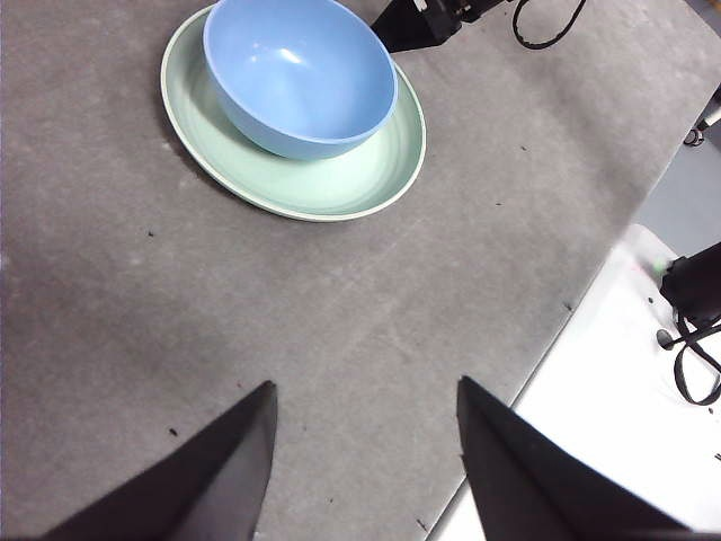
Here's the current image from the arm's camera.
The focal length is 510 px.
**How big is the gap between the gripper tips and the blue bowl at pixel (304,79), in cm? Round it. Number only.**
35

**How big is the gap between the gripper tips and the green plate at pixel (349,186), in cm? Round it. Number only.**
29

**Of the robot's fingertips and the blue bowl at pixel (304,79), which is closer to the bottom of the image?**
the robot's fingertips

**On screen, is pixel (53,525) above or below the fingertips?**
below

